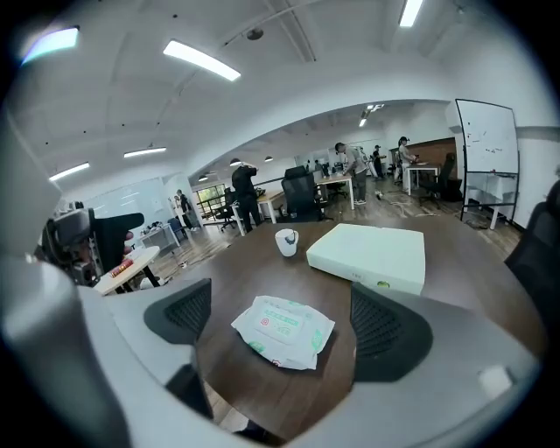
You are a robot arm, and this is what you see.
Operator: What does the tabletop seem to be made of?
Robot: The tabletop seems to be made of dark wood or a wood-look laminate.
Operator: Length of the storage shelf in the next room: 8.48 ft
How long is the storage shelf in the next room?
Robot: The storage shelf in the next room is 8.48 ft long.
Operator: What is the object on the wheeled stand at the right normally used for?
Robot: Writing and drawing notes
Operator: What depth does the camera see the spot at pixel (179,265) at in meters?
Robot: 2.36
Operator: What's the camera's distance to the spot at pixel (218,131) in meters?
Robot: 3.32
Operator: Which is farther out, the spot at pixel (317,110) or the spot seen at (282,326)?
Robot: spot at pixel (317,110)
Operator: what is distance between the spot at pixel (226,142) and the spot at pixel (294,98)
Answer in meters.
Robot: 2.20
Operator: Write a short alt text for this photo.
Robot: A gripper reaches over a dark table holding a soft packet, a white cup and a pale box, with people working in a large room behind.
